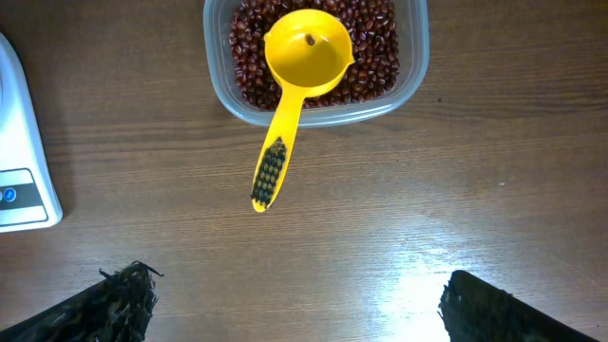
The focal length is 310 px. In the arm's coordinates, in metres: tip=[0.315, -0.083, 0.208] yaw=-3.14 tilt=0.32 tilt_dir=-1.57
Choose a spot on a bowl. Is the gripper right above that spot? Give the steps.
Bowl: pixel (349, 113)
Where the gripper would land: (302, 180)
Offset right in the image ≈ 0.034 m
Offset up in the image ≈ 0.062 m
Image right, in the arm's axes = (cos(yaw), sin(yaw)) = (cos(-3.14), sin(-3.14)) = (-1.000, -0.002)
Image up, in the arm's axes = (-sin(yaw), cos(yaw)) = (0.002, -1.000)
Move = offset right × image right + offset up × image up = 0.034 × (-1.000, -0.002) + 0.062 × (0.002, -1.000) = (-0.034, -0.062) m
Goal = tip + move = (0.315, -0.083) + (-0.034, -0.062) = (0.281, -0.145) m
Distance to move = √((-0.034)² + (-0.062)²) = 0.071 m
Lined up (within 0.02 m)? 0.071 ≥ 0.02, so no
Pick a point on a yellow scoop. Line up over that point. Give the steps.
Yellow scoop: pixel (309, 44)
Where the gripper would land: (302, 180)
Offset right in the image ≈ 0.005 m
Offset up in the image ≈ 0.120 m
Image right, in the arm's axes = (cos(yaw), sin(yaw)) = (cos(-3.14), sin(-3.14)) = (-1.000, -0.002)
Image up, in the arm's axes = (-sin(yaw), cos(yaw)) = (0.002, -1.000)
Move = offset right × image right + offset up × image up = 0.005 × (-1.000, -0.002) + 0.120 × (0.002, -1.000) = (-0.005, -0.120) m
Goal = tip + move = (0.315, -0.083) + (-0.005, -0.120) = (0.310, -0.203) m
Distance to move = √((-0.005)² + (-0.120)²) = 0.120 m
Lined up before the move (within 0.02 m)? 0.120 ≥ 0.02, so no
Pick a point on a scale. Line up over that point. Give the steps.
Scale: pixel (30, 208)
Where the gripper would land: (302, 180)
Offset right in the image ≈ -0.268 m
Offset up in the image ≈ -0.029 m
Image right, in the arm's axes = (cos(yaw), sin(yaw)) = (cos(-3.14), sin(-3.14)) = (-1.000, -0.002)
Image up, in the arm's axes = (-sin(yaw), cos(yaw)) = (0.002, -1.000)
Move = offset right × image right + offset up × image up = -0.268 × (-1.000, -0.002) + (-0.029) × (0.002, -1.000) = (0.268, 0.030) m
Goal = tip + move = (0.315, -0.083) + (0.268, 0.030) = (0.583, -0.053) m
Distance to move = √(0.268² + 0.030²) = 0.270 m
Lined up before the move (within 0.02 m)? 0.270 ≥ 0.02, so no
